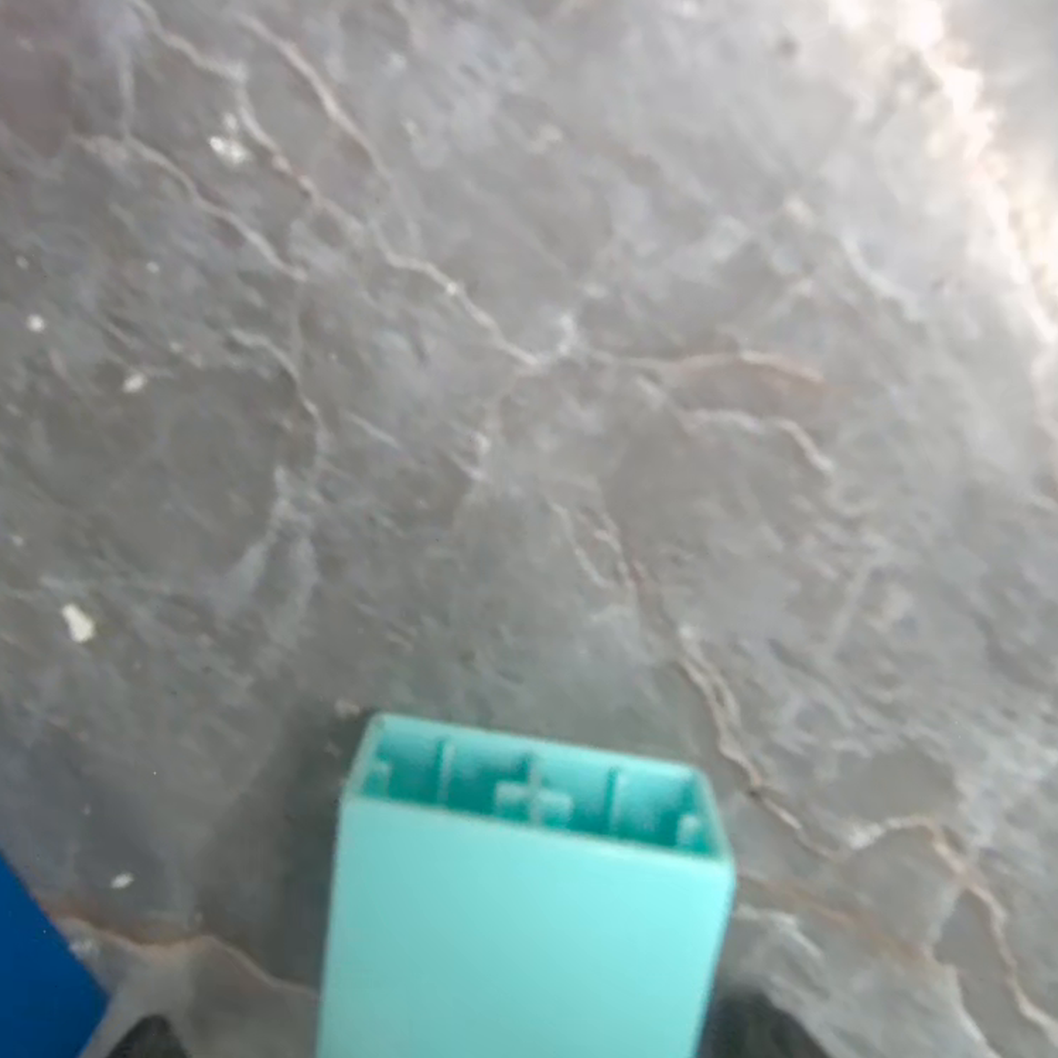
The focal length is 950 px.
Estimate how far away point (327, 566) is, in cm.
8.7
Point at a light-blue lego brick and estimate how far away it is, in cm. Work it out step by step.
Pixel: (535, 877)
Endpoints: (326, 958), (702, 1024)
Size in the image = √((702 − 326)² + (1024 − 958)²) = 382 px
True size ≈ 3.2 cm
Depth = focal length × true size ÷ size in the image = 950 × 3.2 ÷ 382 = 8.0 cm
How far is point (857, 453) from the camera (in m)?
0.08
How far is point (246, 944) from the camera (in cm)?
9.8
